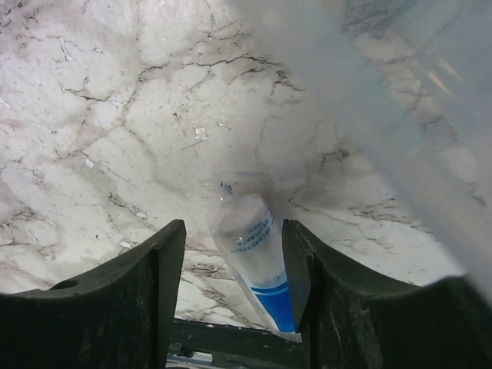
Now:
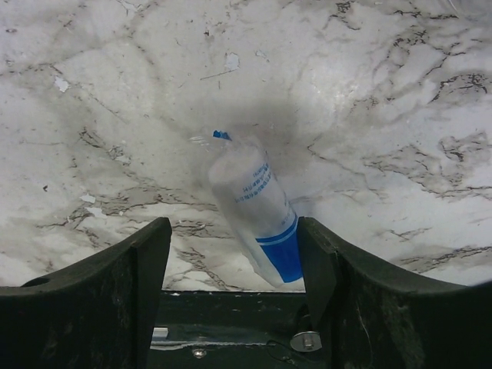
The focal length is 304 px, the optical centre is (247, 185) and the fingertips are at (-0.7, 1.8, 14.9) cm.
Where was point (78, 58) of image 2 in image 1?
[94, 144]
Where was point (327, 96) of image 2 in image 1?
[293, 153]
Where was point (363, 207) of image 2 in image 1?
[367, 257]
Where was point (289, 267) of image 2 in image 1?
[285, 318]
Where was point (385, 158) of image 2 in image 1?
[376, 208]
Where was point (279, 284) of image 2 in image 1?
[279, 332]
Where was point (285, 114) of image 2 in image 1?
[258, 172]
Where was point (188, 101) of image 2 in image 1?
[176, 167]
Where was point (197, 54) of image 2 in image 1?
[172, 131]
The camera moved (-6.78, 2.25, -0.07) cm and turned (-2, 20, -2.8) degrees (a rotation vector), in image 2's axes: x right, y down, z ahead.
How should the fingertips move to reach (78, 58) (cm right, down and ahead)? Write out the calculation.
In image 1: (94, 144)
Lens distortion: small
Without the rotation = (94, 144) rotated by (2, -20, 2.8) degrees = (-74, 106)
Parallax in x = -74 - 78 = -152 px
Pixels from centre = -74 - 247 = -321 px
Depth = (focal length · move right - pixels from centre · move ahead) / parallax = (304 · (-6.78) - (-321) · (-0.07)) / (-152) = (-2061.12 - 22.47) / (-152) = -2083.59 / (-152) = 13.7 cm
Right of the camera ≈ -7.8 cm
Down from the camera ≈ -5.9 cm
Offset = (right, down, depth) - fingertips = (-7.8, -5.9, 13.7) - (-0.7, 1.8, 14.9) = (-7.1, -7.7, -1.2) cm
Between the fingers? no
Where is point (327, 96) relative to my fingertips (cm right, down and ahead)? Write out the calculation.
In image 1: (293, 153)
Lens distortion: small
Without the rotation = (293, 153) rotated by (2, -20, 2.8) degrees = (188, 142)
Parallax in x = 188 - 327 = -139 px
Pixels from centre = 188 - 247 = -59 px
Depth = (focal length · move right - pixels from centre · move ahead) / parallax = (304 · (-6.78) - (-59) · (-0.07)) / (-139) = (-2061.12 - 4.13) / (-139) = -2065.25 / (-139) = 14.9 cm
Right of the camera = (x - centre x) · depth / focal length = (327 - 247) · 14.9 / 304 = 3.9 cm
Down from the camera = (y - centre y) · depth / focal length = (96 - 185) · 14.9 / 304 = -4.4 cm
Offset = (right, down, depth) - fingertips = (3.9, -4.4, 14.9) - (-0.7, 1.8, 14.9) = (4.6, -6.2, 0.0) cm
Between the fingers? no
